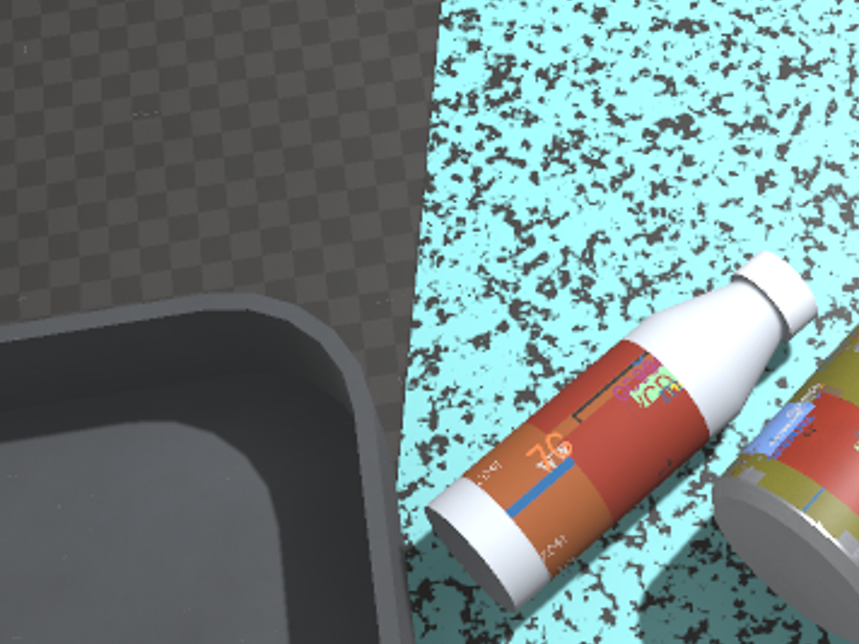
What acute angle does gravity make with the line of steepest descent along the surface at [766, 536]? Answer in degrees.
0
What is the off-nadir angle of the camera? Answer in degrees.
27
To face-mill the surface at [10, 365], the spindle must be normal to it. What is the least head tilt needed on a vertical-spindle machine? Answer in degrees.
90
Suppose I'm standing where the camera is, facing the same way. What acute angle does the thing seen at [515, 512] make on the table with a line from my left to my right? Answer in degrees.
40
